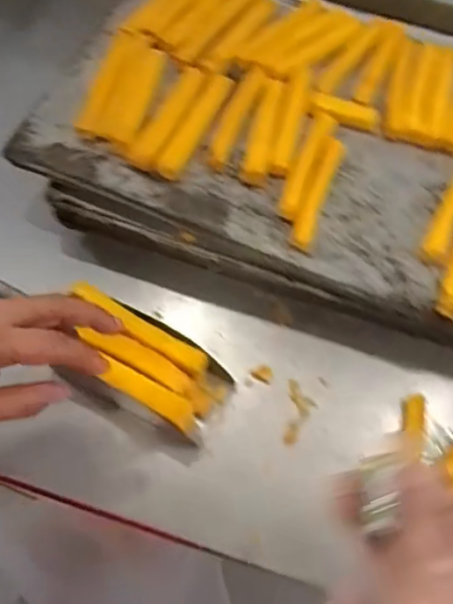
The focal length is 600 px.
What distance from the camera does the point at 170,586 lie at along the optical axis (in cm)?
102.4

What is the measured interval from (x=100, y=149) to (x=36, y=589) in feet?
2.72

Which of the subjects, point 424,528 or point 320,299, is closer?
point 424,528

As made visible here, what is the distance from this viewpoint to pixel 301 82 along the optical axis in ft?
2.04

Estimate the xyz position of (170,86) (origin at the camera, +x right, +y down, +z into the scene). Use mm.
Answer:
(-55, -218, 618)

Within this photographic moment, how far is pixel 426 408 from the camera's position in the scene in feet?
1.73

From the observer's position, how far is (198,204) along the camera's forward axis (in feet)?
1.86

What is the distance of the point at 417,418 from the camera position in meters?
0.53

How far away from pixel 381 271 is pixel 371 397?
116 millimetres

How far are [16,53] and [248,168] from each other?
0.38 metres

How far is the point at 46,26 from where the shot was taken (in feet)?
2.67

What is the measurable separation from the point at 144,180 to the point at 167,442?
0.805 feet

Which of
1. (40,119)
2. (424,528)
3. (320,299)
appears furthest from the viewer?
(40,119)

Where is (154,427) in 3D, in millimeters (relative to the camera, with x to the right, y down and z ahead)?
(-64, 113, 544)

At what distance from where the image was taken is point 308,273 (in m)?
0.54

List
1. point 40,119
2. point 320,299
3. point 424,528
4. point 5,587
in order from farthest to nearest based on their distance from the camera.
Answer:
point 5,587
point 40,119
point 320,299
point 424,528

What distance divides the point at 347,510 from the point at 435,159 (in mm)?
375

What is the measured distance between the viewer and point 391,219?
563 mm

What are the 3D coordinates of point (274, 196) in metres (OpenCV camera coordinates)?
(0.047, -0.101, 0.572)

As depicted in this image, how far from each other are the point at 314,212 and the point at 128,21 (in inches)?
11.49

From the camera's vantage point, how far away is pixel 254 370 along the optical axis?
56.4 cm
